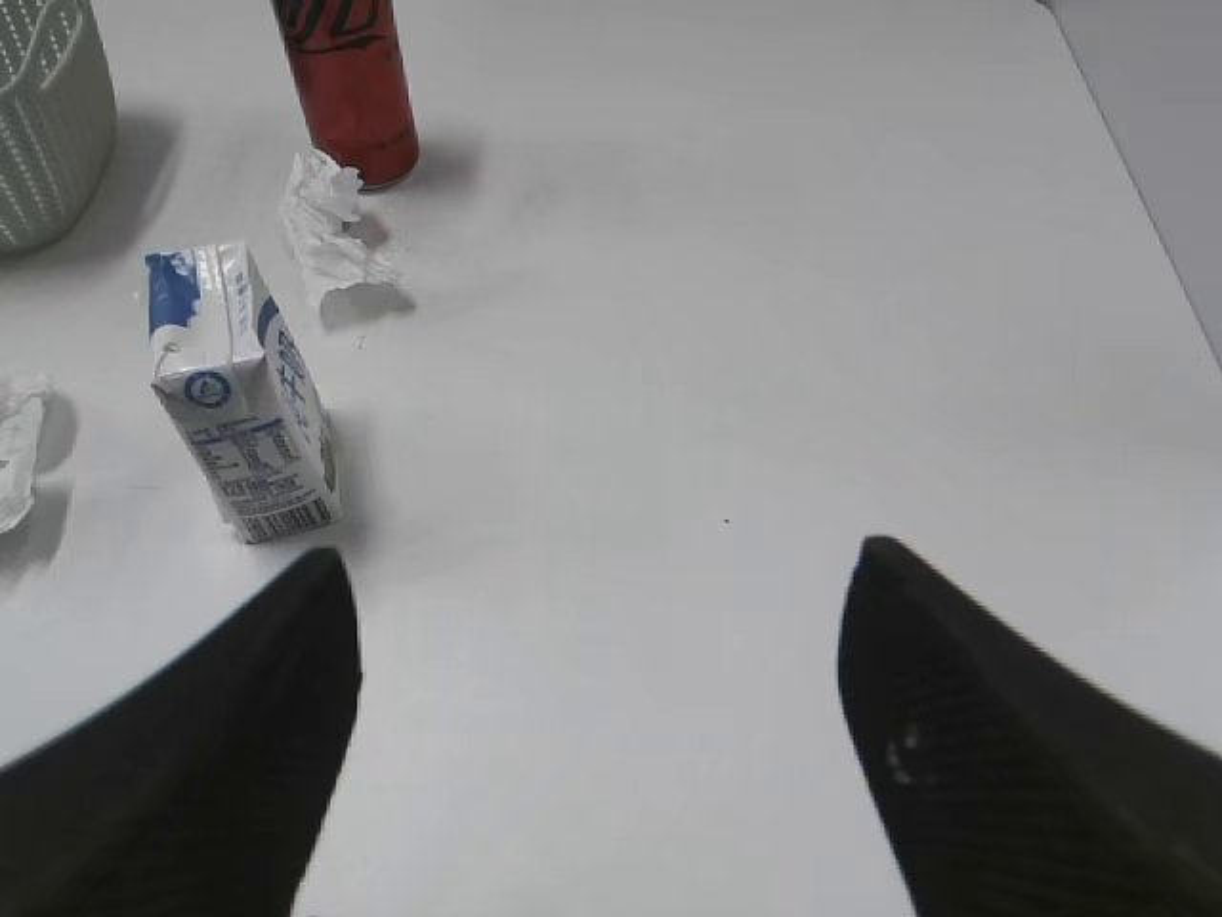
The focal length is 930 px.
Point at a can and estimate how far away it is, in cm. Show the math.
Location: (340, 42)
Edges: (299, 98), (406, 77)
Size in pixels = sqrt((406 - 299)^2 + (98 - 77)^2) = 109 px
Real size: about 5.4 cm
Distance = focal length * real size / size in pixels = 930 * 5.4 / 109 = 46.1 cm
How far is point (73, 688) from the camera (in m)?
0.34
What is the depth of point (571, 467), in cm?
39.5
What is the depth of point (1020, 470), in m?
0.39
